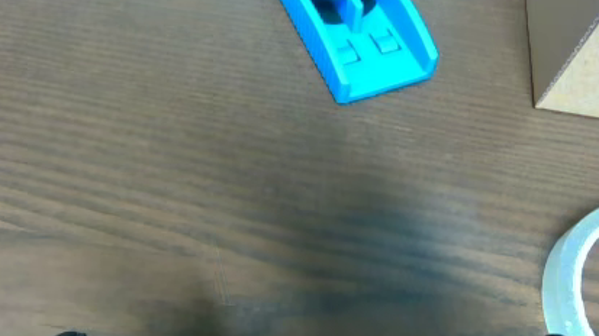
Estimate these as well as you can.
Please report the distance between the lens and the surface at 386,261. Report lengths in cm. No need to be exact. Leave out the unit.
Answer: 19
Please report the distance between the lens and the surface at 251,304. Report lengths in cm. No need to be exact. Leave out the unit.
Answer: 18
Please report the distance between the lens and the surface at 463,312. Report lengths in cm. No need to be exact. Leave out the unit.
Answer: 18
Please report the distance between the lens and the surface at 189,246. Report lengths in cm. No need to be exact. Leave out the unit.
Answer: 19
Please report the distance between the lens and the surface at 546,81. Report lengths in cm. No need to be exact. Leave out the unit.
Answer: 22
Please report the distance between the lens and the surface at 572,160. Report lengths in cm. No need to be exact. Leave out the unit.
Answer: 21
